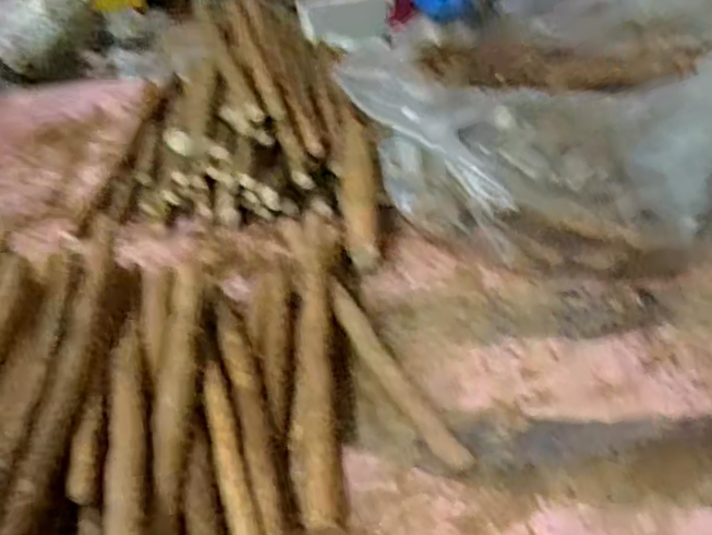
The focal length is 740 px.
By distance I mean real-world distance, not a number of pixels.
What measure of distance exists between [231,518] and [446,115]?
0.432m

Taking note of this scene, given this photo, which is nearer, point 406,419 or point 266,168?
point 406,419

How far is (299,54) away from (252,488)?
22.19 inches

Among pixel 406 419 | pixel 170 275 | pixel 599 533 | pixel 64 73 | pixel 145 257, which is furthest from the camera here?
pixel 64 73

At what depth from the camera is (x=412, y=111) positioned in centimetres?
74.7

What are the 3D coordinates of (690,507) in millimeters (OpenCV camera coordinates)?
(241, 172, 533)

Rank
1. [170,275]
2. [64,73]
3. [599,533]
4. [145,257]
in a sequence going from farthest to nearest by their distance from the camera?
[64,73] > [145,257] > [170,275] > [599,533]

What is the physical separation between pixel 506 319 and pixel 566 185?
0.453ft

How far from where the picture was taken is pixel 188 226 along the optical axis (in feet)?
2.682

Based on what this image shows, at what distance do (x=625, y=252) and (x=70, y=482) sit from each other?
504 millimetres

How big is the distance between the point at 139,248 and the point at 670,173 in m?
0.552

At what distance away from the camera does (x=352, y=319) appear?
0.642 metres

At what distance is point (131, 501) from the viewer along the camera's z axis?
0.482 metres

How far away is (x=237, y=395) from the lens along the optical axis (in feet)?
1.948

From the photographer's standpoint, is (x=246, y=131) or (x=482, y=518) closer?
(x=482, y=518)

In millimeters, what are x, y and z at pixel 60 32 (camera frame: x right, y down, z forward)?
(-823, -654, 2052)

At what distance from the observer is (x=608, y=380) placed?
24.06 inches

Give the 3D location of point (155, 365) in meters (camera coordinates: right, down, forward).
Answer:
(-0.160, 0.078, 0.587)

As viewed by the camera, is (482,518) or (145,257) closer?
(482,518)

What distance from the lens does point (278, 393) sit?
615 mm

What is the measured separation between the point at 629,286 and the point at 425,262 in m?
0.197

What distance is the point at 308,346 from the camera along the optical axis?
2.062 feet

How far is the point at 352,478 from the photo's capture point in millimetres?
567
